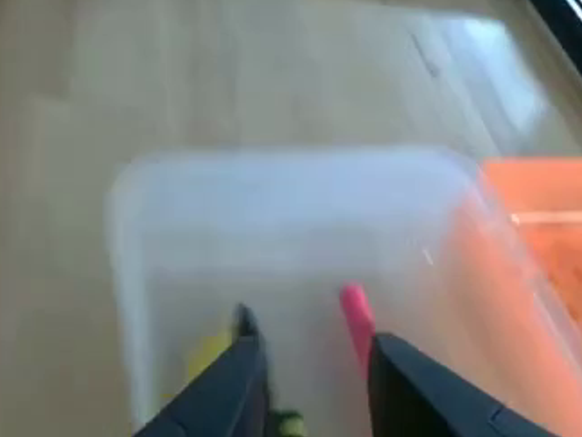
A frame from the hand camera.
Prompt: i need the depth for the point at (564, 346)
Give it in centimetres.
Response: 17.7

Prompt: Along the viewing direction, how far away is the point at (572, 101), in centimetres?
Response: 35.1

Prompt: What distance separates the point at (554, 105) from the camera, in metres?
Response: 0.344

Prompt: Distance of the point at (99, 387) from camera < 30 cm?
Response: yes

